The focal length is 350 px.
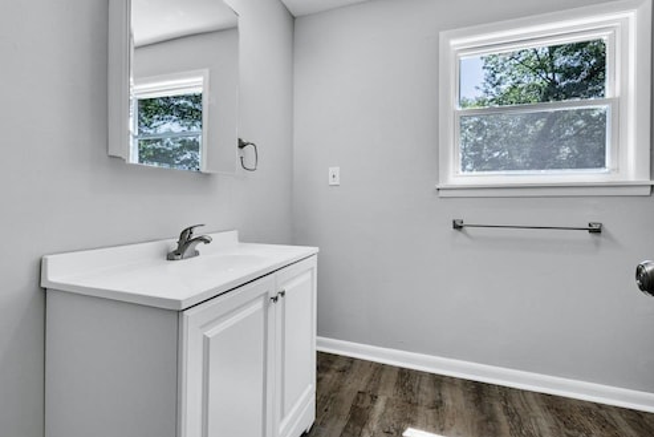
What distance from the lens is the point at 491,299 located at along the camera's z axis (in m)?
2.09

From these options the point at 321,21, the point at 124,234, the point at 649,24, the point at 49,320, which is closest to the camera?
the point at 49,320

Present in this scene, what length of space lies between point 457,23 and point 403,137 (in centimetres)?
73

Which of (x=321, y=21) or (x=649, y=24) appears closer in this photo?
(x=649, y=24)

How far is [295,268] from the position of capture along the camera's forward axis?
1.36m

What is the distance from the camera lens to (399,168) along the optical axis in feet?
7.28

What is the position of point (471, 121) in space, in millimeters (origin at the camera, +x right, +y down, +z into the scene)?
(873, -596, 2136)

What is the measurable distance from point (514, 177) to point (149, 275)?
6.42ft

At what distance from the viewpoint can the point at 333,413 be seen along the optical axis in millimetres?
1726

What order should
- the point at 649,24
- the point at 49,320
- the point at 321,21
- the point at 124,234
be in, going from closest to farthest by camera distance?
the point at 49,320, the point at 124,234, the point at 649,24, the point at 321,21

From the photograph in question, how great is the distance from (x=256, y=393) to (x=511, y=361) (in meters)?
1.61

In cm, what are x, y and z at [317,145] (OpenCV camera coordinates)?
(-7, -51, 238)

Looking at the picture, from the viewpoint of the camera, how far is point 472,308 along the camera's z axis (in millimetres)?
2123

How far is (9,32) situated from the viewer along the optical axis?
791 mm

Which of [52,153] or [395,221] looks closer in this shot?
[52,153]

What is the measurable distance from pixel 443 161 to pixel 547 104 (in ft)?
2.04

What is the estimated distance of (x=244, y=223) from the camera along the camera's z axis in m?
1.87

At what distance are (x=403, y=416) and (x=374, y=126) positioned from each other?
63.7 inches

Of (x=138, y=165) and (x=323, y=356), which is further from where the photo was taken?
(x=323, y=356)

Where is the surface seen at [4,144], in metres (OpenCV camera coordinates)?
(-0.79, -0.18, 0.80)

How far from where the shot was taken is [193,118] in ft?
4.53

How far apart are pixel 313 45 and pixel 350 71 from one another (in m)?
0.35

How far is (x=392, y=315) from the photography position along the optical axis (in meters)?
2.28
